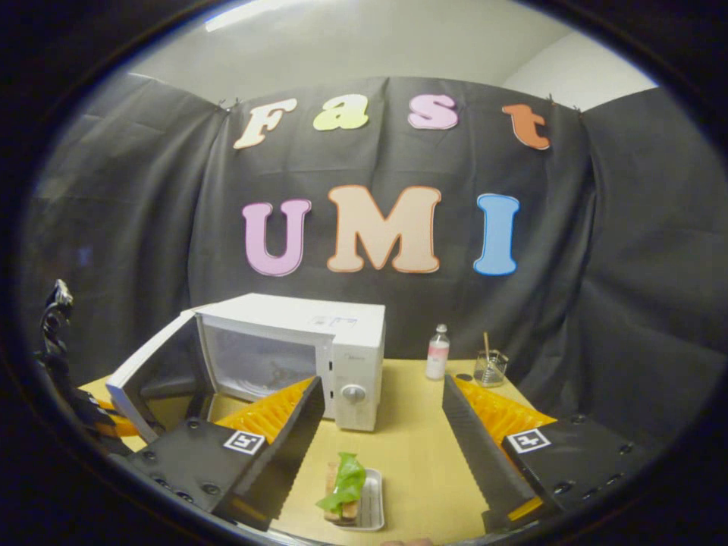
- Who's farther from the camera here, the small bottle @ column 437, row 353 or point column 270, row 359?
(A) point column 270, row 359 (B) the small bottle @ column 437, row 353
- B
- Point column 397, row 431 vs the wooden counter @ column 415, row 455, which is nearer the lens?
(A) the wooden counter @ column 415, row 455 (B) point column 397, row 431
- A
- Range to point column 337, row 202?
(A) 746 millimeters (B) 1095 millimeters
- A
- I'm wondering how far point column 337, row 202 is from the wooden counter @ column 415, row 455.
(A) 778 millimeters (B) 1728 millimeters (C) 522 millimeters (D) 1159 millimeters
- A
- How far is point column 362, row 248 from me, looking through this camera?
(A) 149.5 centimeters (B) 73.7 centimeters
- B
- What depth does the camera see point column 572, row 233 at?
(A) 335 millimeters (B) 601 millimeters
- B
